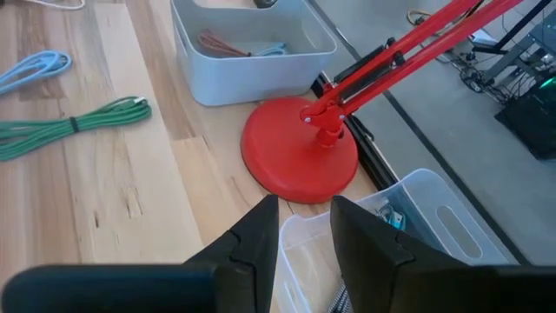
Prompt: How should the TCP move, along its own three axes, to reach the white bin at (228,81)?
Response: Left 2.7 in, up 0.9 in and forward 9.8 in.

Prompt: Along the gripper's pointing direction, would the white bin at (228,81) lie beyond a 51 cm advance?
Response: No.

